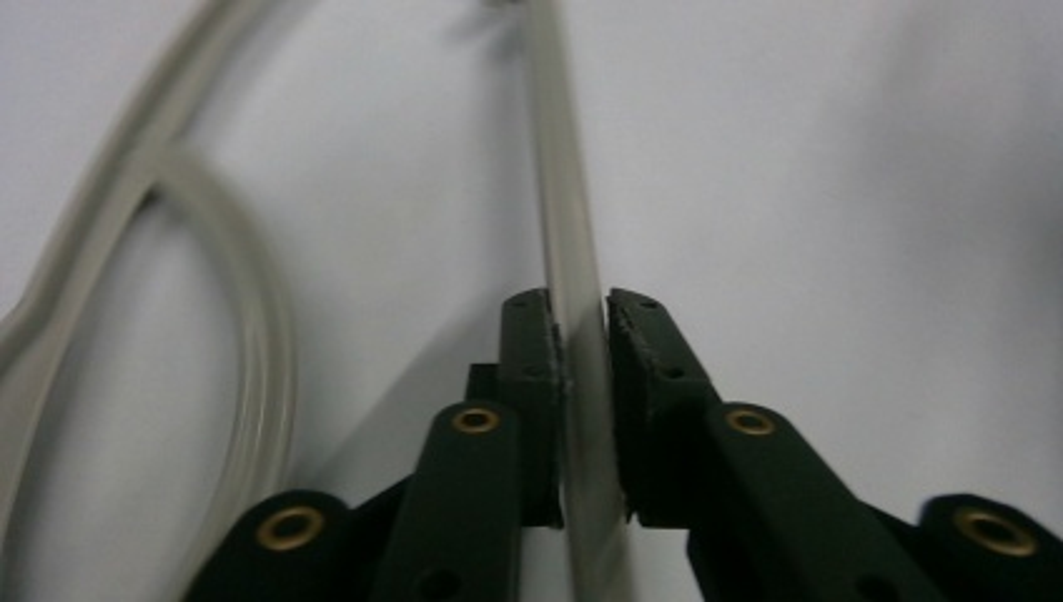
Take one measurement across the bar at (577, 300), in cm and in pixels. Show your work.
Physical size ~ 1.0 cm
Opposite edges: (552, 303), (602, 299)
Apparent size = sqrt((602 - 552)**2 + (303 - 299)**2) = 50 px
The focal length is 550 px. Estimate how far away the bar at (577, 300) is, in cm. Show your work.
Depth = focal length * physical size / apparent size = 550 * 1.0 / 50 = 11.0 cm
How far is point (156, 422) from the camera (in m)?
0.091
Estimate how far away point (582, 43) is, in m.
0.171
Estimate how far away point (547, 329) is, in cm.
9.0
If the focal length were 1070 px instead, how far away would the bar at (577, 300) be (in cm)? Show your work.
Depth = focal length * physical size / apparent size = 1070 * 1.0 / 50 = 21.4 cm
